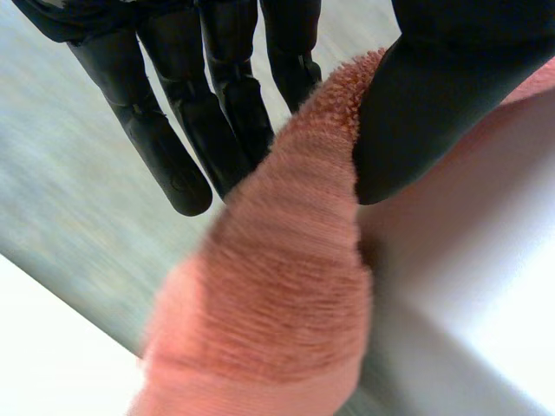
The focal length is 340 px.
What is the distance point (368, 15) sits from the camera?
0.542 m

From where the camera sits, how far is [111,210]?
0.486 m

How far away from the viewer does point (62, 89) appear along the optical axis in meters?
0.444

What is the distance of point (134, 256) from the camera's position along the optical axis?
1.623ft

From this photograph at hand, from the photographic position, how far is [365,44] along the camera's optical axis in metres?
0.550

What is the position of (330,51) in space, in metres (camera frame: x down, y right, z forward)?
(-0.254, 0.084, 0.540)

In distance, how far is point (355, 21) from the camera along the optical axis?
0.539 m

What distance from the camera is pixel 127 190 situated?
1.604 ft

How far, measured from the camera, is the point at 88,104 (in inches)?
17.97

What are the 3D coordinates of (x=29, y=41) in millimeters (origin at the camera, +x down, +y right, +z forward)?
(-213, -312, 423)

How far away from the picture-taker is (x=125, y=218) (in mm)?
489

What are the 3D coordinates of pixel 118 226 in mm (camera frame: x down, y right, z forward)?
(23, -230, 488)

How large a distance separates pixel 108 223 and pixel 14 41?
25.4 cm
